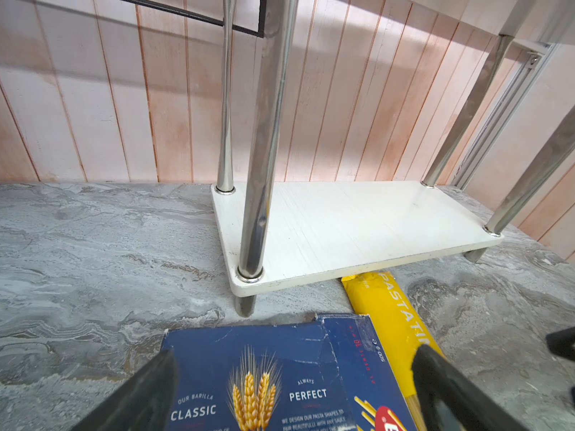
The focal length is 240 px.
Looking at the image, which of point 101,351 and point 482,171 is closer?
point 101,351

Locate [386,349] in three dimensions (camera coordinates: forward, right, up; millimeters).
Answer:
(255, 107, -136)

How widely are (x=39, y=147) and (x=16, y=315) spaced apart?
28.6 cm

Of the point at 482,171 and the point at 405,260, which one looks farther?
the point at 482,171

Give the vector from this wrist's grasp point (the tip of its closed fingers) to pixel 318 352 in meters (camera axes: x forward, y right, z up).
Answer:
(0.102, 0.022, -0.054)

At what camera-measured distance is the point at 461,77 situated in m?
0.59

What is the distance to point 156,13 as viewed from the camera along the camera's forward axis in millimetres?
367

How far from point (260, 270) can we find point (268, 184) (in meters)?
0.10

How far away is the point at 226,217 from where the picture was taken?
31.9 centimetres

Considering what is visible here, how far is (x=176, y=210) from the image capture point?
16.23 inches

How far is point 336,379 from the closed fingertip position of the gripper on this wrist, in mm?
115

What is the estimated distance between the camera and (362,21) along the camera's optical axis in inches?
17.78

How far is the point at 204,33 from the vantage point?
0.40 meters

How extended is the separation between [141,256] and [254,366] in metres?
0.23

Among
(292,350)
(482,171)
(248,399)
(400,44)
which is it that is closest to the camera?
(248,399)

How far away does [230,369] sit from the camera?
7.02 inches

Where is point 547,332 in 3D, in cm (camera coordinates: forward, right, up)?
(34.8, 39.3, -16.5)

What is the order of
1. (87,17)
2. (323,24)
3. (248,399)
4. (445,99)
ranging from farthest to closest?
(445,99), (323,24), (87,17), (248,399)

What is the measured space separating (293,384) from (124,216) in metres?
0.35

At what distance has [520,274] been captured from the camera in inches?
17.56

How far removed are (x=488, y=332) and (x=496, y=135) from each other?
60.3 cm

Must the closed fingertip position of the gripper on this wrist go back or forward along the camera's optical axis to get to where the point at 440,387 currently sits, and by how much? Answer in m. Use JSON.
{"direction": "back", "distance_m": 0.017}

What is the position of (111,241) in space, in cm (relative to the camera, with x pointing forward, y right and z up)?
(34.0, -24.1, -3.4)

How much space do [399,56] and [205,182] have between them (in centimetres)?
48.2

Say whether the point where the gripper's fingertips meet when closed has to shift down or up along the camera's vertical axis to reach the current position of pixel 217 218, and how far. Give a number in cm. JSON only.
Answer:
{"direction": "up", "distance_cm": 4.8}

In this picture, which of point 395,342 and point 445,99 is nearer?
point 395,342

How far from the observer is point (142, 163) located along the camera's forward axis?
46.7 cm
